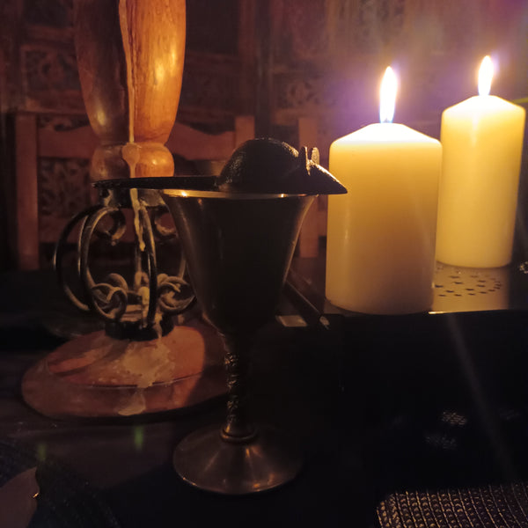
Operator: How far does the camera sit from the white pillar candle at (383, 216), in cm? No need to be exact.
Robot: roughly 47 centimeters
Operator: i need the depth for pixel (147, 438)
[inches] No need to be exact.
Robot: roughly 18 inches
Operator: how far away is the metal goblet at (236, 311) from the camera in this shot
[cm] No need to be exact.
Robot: roughly 42 centimeters
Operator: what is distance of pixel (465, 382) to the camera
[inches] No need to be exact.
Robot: roughly 18 inches
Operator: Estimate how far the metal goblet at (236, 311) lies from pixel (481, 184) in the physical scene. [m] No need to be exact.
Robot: roughly 0.24 meters
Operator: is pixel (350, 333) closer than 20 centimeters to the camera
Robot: no
